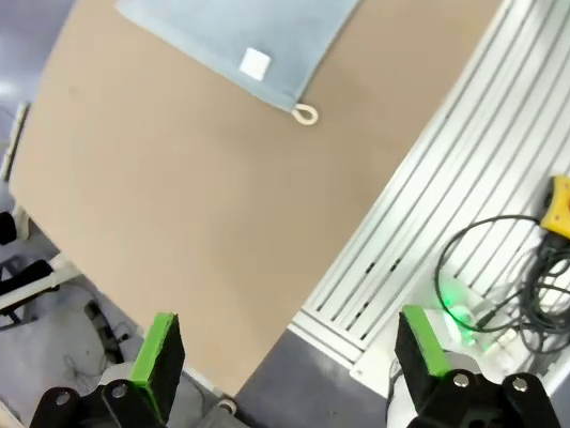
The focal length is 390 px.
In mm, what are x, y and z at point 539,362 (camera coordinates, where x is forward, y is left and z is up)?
(514, -422, -247)

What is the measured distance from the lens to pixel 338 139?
0.449m

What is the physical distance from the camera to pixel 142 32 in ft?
1.654

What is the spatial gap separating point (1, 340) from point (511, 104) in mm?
3162

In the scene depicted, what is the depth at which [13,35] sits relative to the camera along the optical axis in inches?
68.53

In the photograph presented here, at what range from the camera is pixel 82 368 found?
1937 mm

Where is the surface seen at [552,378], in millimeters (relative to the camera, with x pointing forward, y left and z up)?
(480, -430, -266)

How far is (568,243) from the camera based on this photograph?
477mm

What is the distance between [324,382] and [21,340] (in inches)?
80.36

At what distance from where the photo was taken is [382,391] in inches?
23.74

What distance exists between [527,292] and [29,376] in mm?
2944

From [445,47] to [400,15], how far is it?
6.5 centimetres

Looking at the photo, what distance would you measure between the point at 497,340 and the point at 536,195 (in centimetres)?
22.8

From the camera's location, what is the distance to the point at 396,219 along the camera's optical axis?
22.72 inches

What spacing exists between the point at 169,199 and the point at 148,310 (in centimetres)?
18.6

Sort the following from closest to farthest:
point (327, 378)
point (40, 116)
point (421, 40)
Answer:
point (421, 40) → point (40, 116) → point (327, 378)

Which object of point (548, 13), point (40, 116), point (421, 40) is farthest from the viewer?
point (40, 116)

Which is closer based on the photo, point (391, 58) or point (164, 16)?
point (391, 58)

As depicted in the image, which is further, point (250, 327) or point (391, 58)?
point (250, 327)

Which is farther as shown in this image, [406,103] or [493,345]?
[493,345]

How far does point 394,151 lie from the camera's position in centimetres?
43.2

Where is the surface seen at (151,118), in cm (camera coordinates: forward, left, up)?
(51.9, 19.0, 13.6)

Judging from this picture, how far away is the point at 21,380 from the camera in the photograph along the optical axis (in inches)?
87.51
